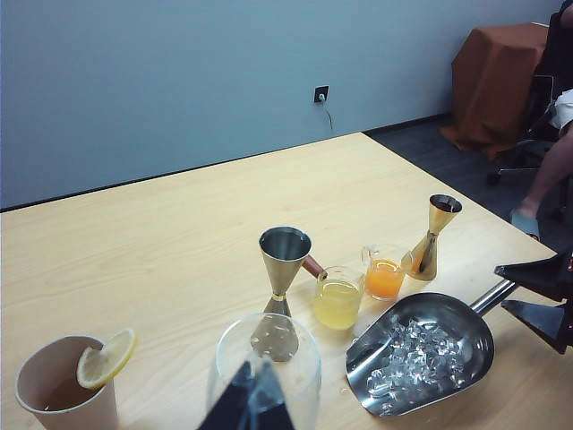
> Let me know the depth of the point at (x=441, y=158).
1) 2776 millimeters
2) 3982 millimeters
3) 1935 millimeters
1) 2776 millimeters
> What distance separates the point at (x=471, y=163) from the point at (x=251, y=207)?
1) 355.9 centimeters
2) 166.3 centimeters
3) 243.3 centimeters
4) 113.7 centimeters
3) 243.3 centimeters
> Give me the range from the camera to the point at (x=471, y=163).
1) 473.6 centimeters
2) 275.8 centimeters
2) 275.8 centimeters
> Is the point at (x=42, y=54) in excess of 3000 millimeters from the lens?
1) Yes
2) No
2) No
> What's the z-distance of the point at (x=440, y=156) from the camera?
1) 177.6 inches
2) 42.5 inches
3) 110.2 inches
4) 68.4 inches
3) 110.2 inches
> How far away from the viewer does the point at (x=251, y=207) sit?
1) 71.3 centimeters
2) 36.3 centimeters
1) 71.3 centimeters
